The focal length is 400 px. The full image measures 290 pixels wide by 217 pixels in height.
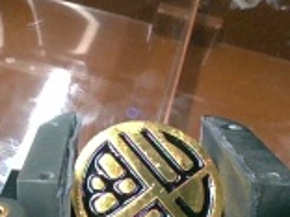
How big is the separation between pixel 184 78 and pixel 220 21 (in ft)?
0.115

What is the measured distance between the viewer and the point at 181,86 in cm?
21.3

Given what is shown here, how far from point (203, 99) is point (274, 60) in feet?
0.159

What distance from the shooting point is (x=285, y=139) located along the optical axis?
8.13 inches

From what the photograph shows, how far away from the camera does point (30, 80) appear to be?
0.666 ft

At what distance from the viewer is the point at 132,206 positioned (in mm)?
90

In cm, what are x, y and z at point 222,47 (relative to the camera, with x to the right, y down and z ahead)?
(4.2, -3.4, 22.9)

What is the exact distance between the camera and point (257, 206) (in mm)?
77

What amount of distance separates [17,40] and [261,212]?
6.82 inches

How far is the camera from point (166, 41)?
0.226m

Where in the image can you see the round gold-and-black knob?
[147,193]

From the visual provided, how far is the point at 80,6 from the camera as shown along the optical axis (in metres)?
0.229

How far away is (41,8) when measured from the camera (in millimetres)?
226

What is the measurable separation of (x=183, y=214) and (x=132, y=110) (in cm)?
11.6

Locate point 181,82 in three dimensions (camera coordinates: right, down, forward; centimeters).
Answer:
(1.8, -1.3, 21.5)
